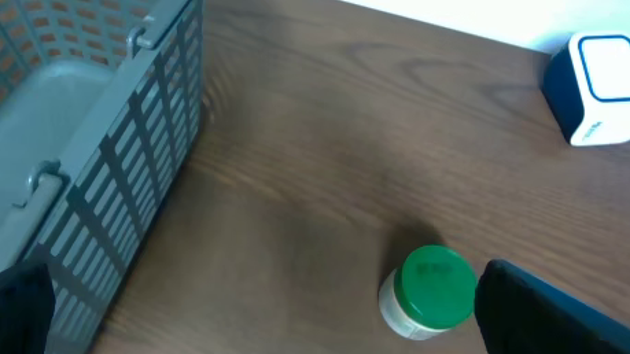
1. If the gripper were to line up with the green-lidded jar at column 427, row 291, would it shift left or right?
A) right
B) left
A)
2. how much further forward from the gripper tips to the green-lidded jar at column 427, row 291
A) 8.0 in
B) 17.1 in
A)
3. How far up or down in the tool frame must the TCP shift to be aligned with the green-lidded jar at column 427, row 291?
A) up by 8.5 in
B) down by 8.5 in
B)
